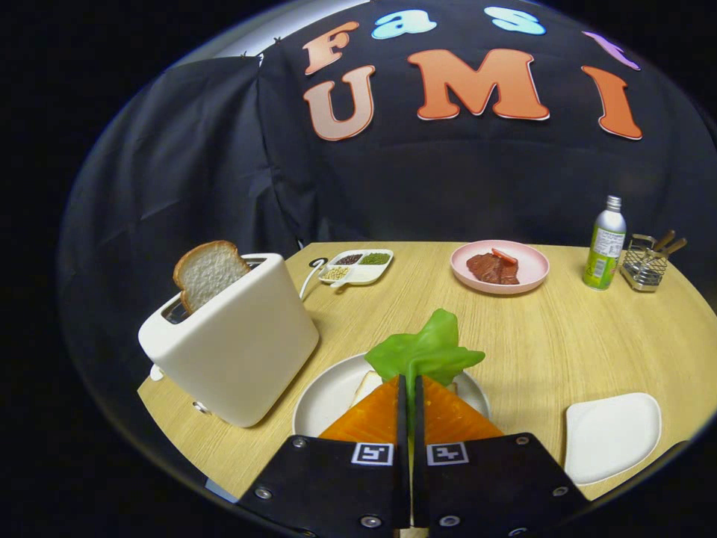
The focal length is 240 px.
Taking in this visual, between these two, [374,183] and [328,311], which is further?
[374,183]

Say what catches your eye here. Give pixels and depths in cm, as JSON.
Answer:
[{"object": "leafy greens", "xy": [427, 349], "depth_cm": 15.4}, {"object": "white plate", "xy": [324, 397], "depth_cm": 24.6}, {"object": "desk", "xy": [563, 335], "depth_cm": 24.6}, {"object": "toaster", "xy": [234, 347], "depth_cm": 21.8}]

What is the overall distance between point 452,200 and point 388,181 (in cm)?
22.6

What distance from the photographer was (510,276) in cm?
39.9

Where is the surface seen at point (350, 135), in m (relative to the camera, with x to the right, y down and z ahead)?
(-0.055, -0.528, 0.737)

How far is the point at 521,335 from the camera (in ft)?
0.92

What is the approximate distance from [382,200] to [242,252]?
61.6cm

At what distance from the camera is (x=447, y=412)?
0.287 feet

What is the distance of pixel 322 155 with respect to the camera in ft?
2.78

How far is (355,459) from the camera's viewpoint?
0.05 m

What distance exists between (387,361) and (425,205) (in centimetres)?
68.7

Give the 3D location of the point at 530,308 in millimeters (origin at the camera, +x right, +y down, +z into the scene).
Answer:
(279, 75, 324)

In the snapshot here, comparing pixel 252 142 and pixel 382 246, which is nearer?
pixel 382 246

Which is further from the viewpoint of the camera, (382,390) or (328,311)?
(328,311)

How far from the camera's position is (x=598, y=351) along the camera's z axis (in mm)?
190

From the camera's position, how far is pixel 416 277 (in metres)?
0.51

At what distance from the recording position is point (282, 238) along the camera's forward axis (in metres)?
1.04

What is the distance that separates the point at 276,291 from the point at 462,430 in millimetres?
255
